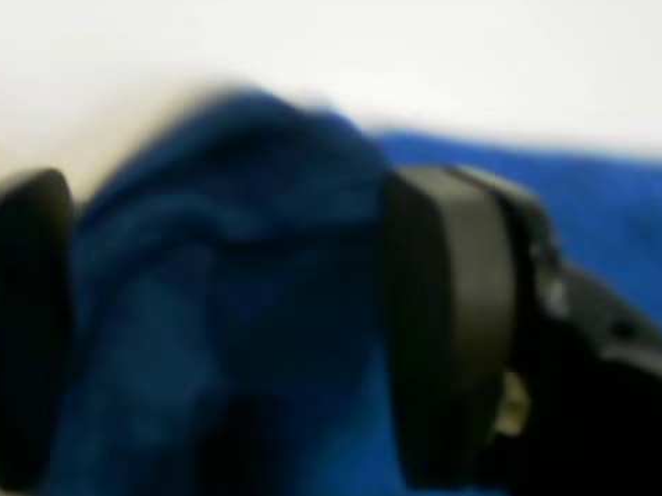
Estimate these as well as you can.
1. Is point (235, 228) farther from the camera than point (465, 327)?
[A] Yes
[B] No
A
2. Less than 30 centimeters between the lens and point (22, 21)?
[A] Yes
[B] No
A
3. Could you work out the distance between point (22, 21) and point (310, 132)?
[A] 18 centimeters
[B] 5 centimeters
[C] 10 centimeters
B
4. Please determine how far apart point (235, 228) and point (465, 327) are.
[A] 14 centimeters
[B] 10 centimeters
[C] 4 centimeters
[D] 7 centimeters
C
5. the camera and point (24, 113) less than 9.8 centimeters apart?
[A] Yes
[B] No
B
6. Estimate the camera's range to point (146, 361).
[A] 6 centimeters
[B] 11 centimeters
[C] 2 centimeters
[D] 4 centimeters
B
